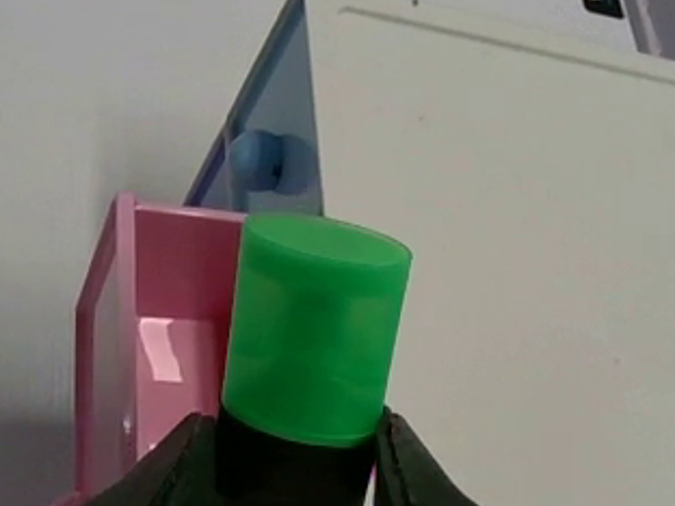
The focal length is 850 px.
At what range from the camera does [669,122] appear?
29.9 cm

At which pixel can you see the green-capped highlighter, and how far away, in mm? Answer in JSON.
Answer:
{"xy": [316, 329], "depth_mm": 125}

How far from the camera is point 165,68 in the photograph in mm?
418

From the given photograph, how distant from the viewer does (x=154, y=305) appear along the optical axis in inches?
9.79

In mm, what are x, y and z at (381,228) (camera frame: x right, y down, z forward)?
(12, -6, 228)

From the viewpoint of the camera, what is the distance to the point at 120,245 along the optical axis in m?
0.196

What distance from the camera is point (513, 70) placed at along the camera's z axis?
10.86 inches

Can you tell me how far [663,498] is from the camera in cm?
23.0

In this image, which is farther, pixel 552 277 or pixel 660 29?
pixel 660 29

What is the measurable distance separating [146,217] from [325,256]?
9.5cm

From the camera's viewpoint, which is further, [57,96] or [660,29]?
[660,29]

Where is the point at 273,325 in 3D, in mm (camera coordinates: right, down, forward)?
(-10, 11, 128)

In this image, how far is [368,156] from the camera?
0.776ft

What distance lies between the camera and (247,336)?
0.131 meters

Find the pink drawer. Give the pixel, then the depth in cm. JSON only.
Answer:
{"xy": [111, 351], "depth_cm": 20.2}

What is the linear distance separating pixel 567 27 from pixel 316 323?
485 millimetres

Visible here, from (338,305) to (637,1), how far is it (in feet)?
1.922

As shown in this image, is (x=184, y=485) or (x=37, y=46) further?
(x=37, y=46)

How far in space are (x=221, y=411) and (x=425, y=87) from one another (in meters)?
0.147
